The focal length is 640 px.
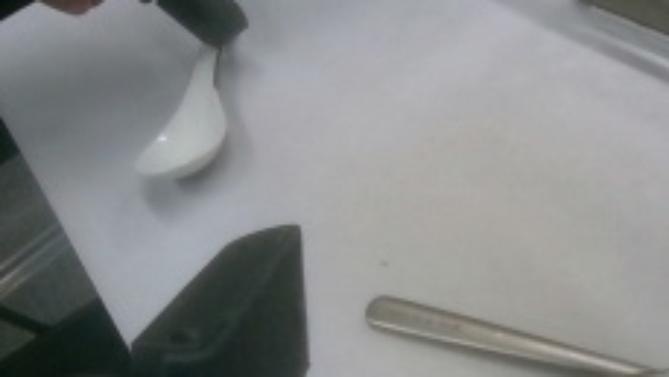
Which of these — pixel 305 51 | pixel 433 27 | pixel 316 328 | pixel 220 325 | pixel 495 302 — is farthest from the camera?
pixel 305 51

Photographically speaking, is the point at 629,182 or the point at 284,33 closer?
the point at 629,182

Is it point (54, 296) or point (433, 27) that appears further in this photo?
point (54, 296)

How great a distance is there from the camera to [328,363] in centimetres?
23.0

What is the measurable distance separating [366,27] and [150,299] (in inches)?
7.02

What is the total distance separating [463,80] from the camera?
0.300m

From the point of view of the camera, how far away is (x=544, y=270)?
0.723 feet

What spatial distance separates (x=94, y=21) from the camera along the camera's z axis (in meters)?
0.456

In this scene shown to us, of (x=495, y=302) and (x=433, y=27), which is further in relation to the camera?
(x=433, y=27)

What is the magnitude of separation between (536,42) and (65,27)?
12.59 inches

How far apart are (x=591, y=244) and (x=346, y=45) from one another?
0.598 ft

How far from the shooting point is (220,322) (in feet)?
0.238

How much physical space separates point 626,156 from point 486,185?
0.188 ft

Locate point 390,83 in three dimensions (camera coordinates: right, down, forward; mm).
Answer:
(28, -52, 316)

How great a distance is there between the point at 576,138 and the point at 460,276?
0.078 meters

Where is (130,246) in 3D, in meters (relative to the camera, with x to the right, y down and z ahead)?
(-0.091, 0.027, 0.307)

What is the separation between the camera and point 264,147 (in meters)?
0.318

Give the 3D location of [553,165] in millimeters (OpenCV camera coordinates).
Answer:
(89, -10, 248)

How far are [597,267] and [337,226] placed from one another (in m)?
0.108

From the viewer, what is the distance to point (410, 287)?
237mm

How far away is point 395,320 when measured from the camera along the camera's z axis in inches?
9.03

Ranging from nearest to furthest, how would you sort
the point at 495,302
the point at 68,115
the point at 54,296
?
the point at 495,302, the point at 68,115, the point at 54,296

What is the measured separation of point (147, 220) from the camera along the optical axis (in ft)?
1.033
